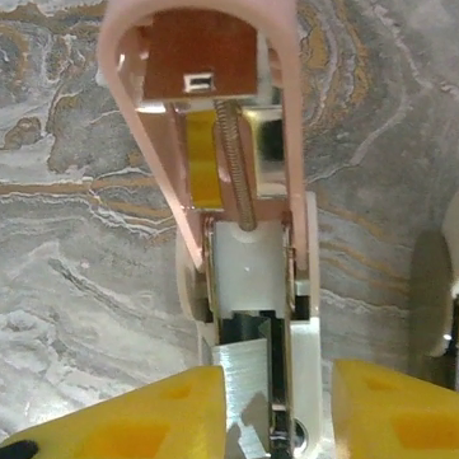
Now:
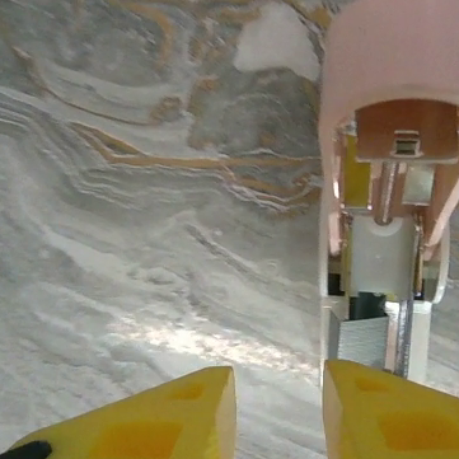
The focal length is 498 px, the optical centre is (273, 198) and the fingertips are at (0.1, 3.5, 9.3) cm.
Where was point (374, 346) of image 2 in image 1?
[253, 375]
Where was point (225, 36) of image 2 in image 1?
[85, 51]
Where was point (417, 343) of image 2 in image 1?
[307, 372]
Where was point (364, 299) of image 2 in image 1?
[240, 320]
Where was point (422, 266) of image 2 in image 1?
[295, 274]
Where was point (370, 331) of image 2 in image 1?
[247, 356]
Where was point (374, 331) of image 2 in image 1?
[251, 356]
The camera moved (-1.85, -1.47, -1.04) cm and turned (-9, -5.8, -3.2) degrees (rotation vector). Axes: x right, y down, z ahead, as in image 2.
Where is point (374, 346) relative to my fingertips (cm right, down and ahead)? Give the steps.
Same point in image 1: (253, 375)
Lens distortion: small
Without the rotation = (253, 375) rotated by (9, 5.8, 3.2) degrees = (296, 291)
Disparity in x = 296 - 374 = -78 px
Pixels from centre = 296 - 273 = 23 px
Depth = (focal length * move right - pixels from centre * move ahead) / disparity = (498 * (-1.85) - 23 * (-1.04)) / (-78) = (-921.3 - (-23.92)) / (-78) = -897.38 / (-78) = 11.5 cm
Right of the camera = (x - centre x) * depth / focal length = (374 - 273) * 11.5 / 498 = 2.3 cm
Down from the camera = (y - centre y) * depth / focal length = (346 - 198) * 11.5 / 498 = 3.4 cm
From the fingertips = (right, down, depth) - fingertips = (2.3, 3.4, 11.5) - (0.1, 3.5, 9.3) = (2.2, -0.1, 2.2) cm
Between the fingers? no
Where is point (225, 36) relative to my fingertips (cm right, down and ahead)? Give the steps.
Same point in image 1: (85, 51)
Lens distortion: small
Without the rotation = (85, 51) rotated by (9, 5.8, 3.2) degrees = (142, -42)
Disparity in x = 142 - 225 = -83 px
Pixels from centre = 142 - 273 = -131 px
Depth = (focal length * move right - pixels from centre * move ahead) / disparity = (498 * (-1.85) - (-131) * (-1.04)) / (-83) = (-921.3 - 136.24) / (-83) = -1057.54 / (-83) = 12.7 cm
Right of the camera = (x - centre x) * depth / focal length = (225 - 273) * 12.7 / 498 = -1.2 cm
Down from the camera = (y - centre y) * depth / focal length = (36 - 198) * 12.7 / 498 = -4.1 cm
From the fingertips = (right, down, depth) - fingertips = (-1.2, -4.1, 12.7) - (0.1, 3.5, 9.3) = (-1.3, -7.6, 3.4) cm
Between the fingers? no
